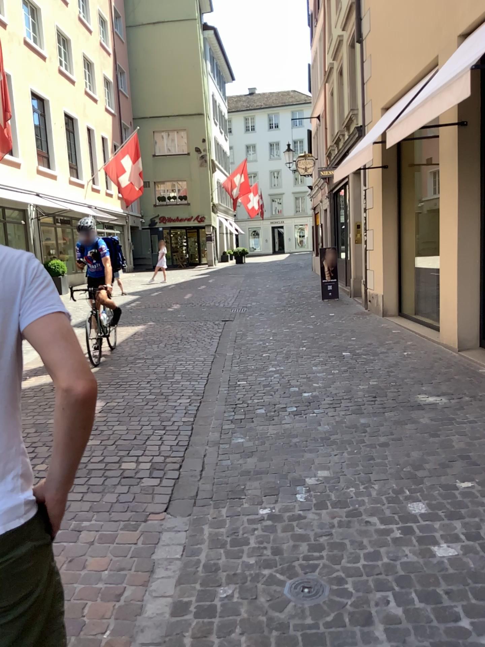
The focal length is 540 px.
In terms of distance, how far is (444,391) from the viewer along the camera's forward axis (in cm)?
486

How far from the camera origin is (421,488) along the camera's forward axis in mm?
3119

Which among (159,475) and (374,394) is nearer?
(159,475)

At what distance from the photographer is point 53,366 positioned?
1.00m

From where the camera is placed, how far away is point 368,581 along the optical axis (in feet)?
7.60

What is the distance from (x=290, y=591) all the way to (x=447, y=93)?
381 cm

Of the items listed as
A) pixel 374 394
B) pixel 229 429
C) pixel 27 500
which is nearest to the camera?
pixel 27 500

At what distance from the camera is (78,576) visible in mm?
2482

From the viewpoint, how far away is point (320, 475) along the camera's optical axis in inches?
134

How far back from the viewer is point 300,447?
3875 mm

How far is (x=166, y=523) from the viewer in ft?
9.65

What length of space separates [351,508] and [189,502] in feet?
3.07

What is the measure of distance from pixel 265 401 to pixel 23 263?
402 cm

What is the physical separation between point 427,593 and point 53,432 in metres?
1.89

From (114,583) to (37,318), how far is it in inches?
73.2

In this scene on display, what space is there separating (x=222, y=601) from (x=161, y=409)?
8.66ft

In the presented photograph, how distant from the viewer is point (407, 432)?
157 inches

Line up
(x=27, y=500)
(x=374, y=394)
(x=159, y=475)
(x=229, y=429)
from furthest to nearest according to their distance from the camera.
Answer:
1. (x=374, y=394)
2. (x=229, y=429)
3. (x=159, y=475)
4. (x=27, y=500)

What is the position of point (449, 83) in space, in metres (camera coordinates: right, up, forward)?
(1.59, 1.83, 4.13)

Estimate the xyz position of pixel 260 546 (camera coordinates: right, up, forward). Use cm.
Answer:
(8, -111, 265)

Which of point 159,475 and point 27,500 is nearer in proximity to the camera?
point 27,500

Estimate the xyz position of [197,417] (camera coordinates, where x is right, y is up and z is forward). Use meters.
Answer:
(-0.40, -0.82, 4.62)
